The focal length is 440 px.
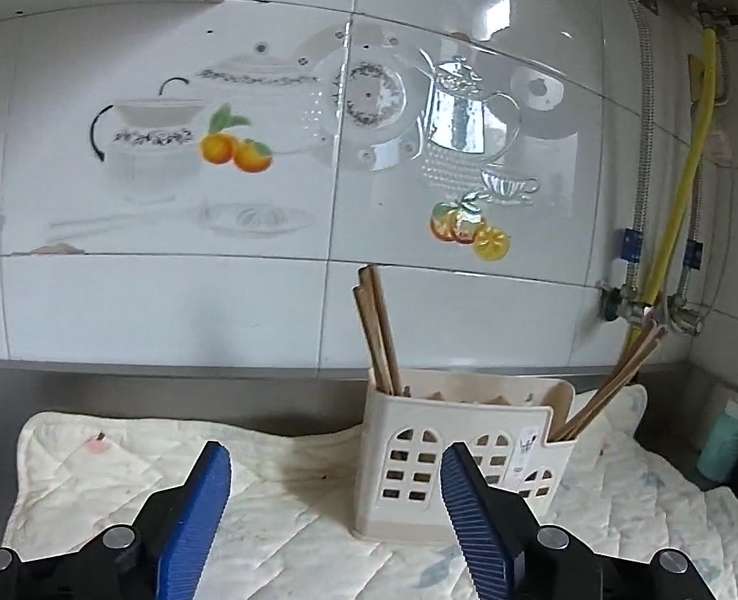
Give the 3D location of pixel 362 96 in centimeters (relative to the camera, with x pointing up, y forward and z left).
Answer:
(19.2, 38.5, 0.3)

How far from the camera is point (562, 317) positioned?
0.513 metres

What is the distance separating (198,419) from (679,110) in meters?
0.781

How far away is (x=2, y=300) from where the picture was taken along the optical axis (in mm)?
318

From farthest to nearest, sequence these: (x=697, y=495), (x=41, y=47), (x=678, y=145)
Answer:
(x=678, y=145) → (x=697, y=495) → (x=41, y=47)

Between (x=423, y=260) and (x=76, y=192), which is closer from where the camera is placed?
(x=76, y=192)

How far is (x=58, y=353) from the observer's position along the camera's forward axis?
0.348 metres

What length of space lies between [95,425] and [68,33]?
37.7cm

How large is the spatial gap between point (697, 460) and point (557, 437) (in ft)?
1.375

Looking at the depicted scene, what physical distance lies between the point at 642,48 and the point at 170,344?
0.645 meters

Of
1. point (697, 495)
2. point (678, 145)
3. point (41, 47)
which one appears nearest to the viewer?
point (41, 47)

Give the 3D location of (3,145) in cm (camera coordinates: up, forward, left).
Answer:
(15.7, 28.7, 33.6)

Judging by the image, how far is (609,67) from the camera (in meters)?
0.459

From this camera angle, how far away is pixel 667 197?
1.750ft

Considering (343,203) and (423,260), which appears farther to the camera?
(423,260)

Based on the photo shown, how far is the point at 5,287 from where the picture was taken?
1.041ft

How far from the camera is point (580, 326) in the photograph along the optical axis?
1.727 ft

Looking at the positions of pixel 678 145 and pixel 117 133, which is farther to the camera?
pixel 678 145

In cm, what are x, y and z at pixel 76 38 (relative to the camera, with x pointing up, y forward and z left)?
(25.2, 28.7, 26.1)

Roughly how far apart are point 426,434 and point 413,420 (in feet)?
0.056

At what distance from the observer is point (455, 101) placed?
0.412 meters

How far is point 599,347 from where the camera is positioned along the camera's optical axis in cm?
54.7

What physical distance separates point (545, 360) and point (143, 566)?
1.742ft
